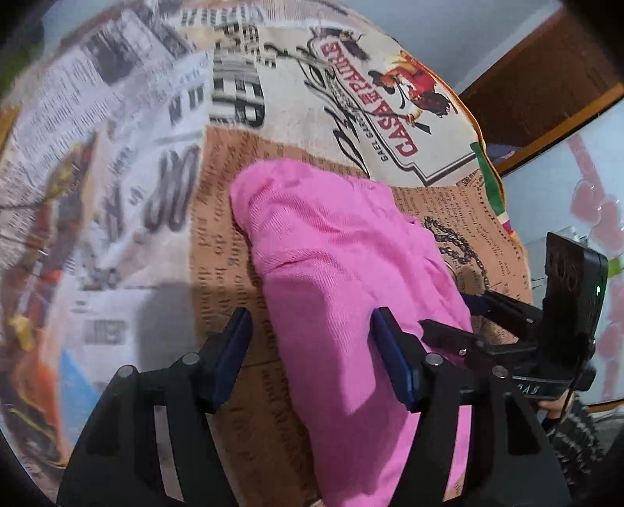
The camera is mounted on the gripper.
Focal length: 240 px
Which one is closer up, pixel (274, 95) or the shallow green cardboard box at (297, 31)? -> This photo doesn't show any shallow green cardboard box.
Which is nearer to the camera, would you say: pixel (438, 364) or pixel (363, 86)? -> Pixel (438, 364) is nearer the lens.
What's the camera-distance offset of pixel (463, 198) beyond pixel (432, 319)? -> Close to 14.3 cm.
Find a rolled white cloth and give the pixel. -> I can't see the rolled white cloth here.
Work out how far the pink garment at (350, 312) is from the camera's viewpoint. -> 11.0 cm, roughly.
